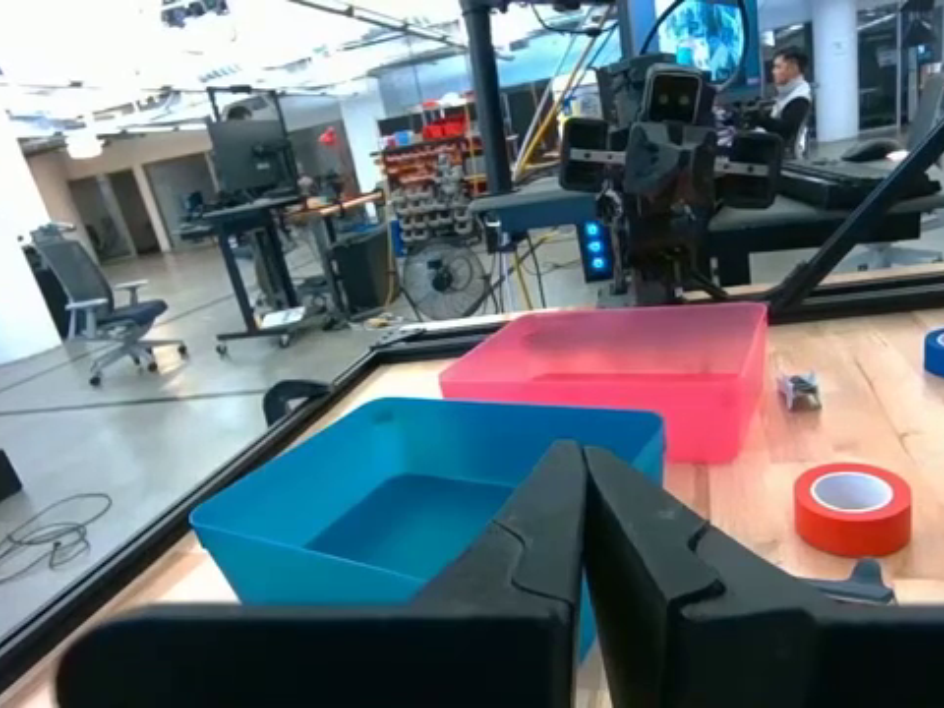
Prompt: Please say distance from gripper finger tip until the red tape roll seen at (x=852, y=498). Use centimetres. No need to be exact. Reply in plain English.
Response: Roughly 32 centimeters.

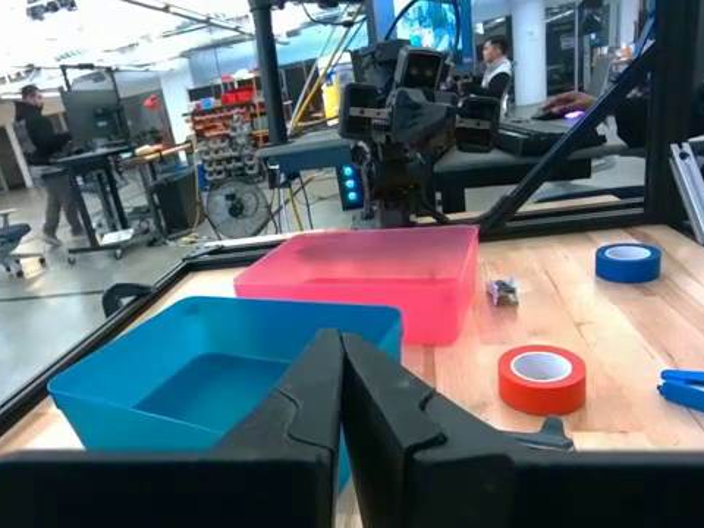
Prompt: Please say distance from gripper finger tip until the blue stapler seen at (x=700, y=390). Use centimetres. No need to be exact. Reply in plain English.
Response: Roughly 34 centimeters.

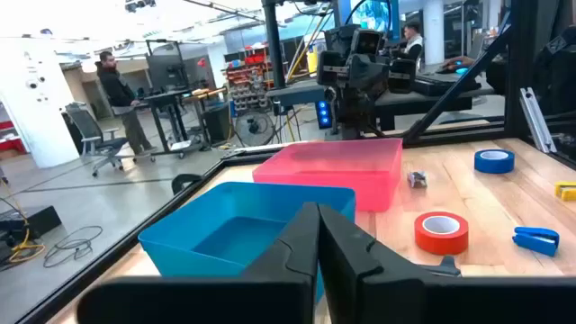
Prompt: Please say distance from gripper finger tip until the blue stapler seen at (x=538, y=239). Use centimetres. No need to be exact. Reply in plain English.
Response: Roughly 34 centimeters.

